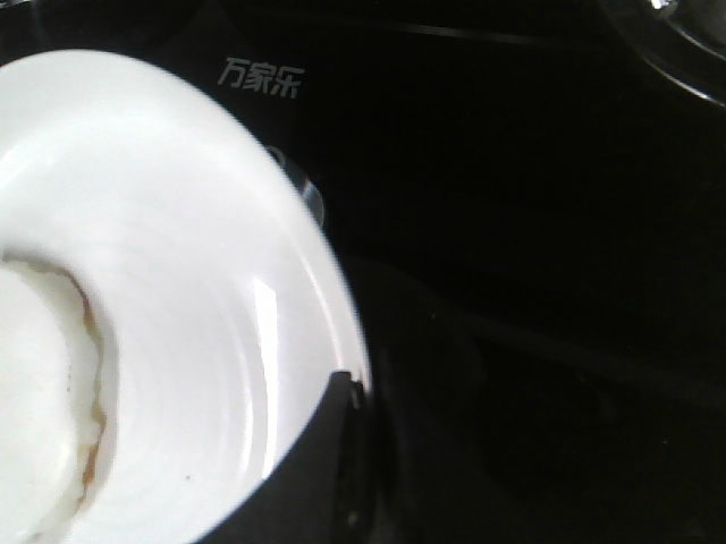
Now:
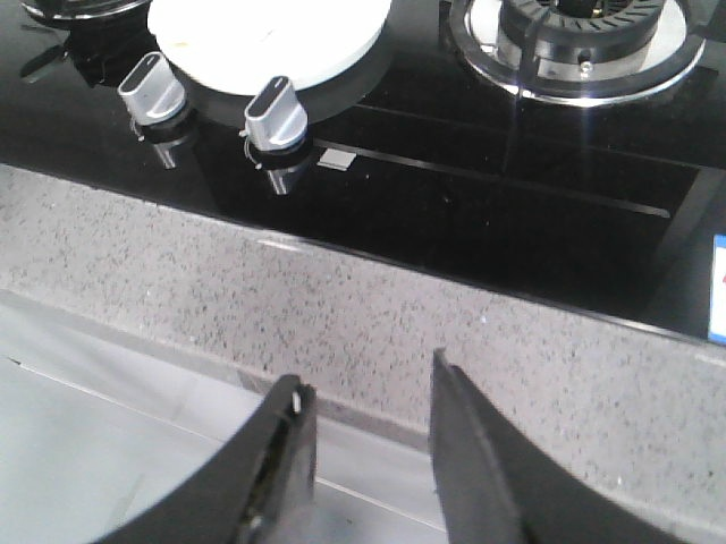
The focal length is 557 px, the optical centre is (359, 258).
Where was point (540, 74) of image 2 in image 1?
out of view
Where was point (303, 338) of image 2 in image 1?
out of view
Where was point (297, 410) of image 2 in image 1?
on the gripper
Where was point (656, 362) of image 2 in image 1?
out of view
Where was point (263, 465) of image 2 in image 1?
on the gripper
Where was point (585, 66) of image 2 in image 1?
out of view
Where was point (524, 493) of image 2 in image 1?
on the gripper
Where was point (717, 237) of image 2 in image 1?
out of view
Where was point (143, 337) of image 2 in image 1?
out of view
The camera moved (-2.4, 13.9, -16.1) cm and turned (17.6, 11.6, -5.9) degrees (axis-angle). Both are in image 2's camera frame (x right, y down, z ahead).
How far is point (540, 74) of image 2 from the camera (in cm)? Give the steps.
Match in image 1: out of view, so can't triangulate
Depth ≈ 37.8 cm
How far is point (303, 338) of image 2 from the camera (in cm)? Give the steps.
Match in image 1: out of view, so can't triangulate
Depth ≈ 30.6 cm
